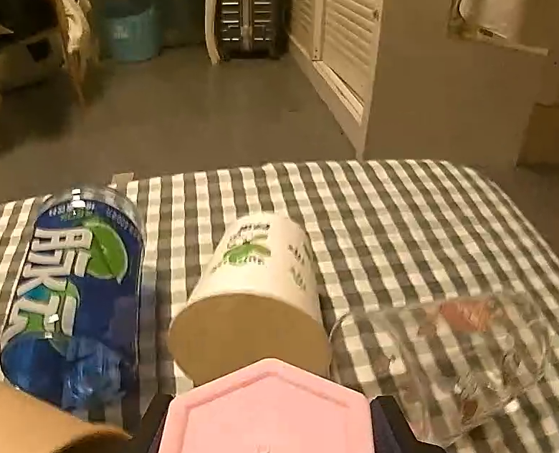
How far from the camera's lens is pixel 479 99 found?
124.7cm

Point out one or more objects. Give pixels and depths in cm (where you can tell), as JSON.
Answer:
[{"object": "white paper cup", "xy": [254, 298], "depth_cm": 17.0}, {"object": "clear printed glass", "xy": [447, 363]}, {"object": "blue plastic bottle", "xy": [78, 291], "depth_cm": 17.3}, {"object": "checked tablecloth", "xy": [433, 234], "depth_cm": 31.2}]

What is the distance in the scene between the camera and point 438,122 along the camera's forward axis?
1.28m

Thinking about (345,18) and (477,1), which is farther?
(345,18)

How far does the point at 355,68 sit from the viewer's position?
1499 millimetres

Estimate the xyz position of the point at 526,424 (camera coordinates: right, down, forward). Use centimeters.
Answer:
(13.3, 10.0, 19.1)

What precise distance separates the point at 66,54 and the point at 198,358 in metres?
1.76

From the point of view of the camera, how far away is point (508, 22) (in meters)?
1.02

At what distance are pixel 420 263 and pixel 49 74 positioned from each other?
2323mm

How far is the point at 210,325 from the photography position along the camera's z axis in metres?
0.18

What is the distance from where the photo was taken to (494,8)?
1.02 meters

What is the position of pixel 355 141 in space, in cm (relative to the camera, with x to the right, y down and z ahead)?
(24.8, -28.6, 143.5)

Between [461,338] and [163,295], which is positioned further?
[163,295]

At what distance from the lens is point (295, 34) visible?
2.16 meters

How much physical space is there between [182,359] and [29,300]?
0.244ft

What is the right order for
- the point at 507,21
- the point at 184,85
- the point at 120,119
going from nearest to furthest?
the point at 507,21
the point at 120,119
the point at 184,85

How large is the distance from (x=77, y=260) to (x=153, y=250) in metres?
0.10

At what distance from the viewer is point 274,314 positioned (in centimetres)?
17.3
